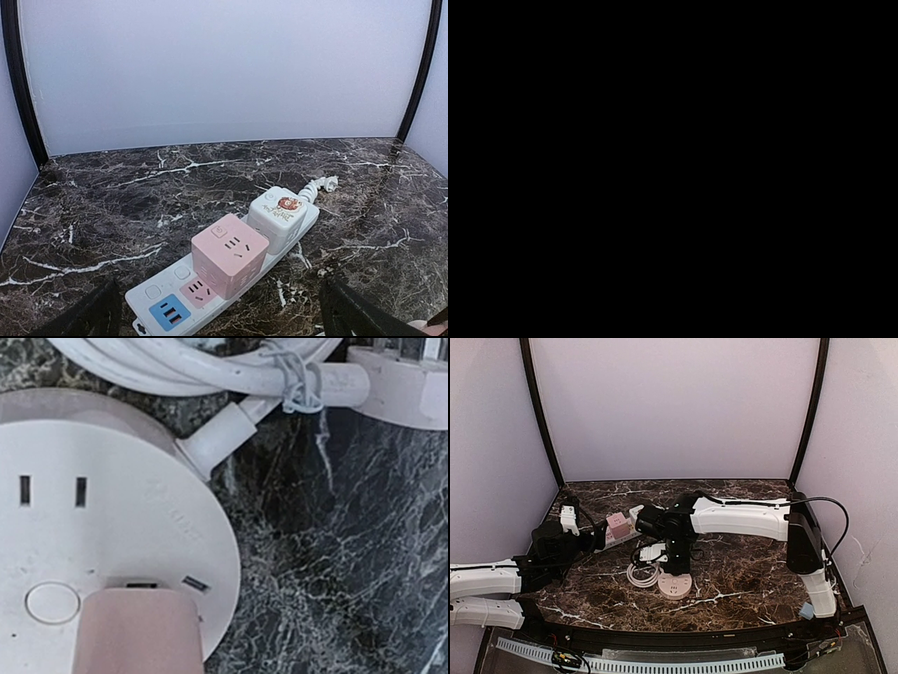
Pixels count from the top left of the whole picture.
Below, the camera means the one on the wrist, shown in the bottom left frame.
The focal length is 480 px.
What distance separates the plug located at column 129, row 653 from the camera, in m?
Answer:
~0.085 m
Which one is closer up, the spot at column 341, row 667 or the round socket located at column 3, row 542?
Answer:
the round socket located at column 3, row 542
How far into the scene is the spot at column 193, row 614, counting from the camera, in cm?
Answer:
~10.0 cm
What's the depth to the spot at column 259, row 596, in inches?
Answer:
~6.8 in
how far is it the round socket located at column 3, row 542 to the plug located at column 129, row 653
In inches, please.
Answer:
~1.7 in
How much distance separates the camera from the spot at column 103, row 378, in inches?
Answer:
~4.7 in
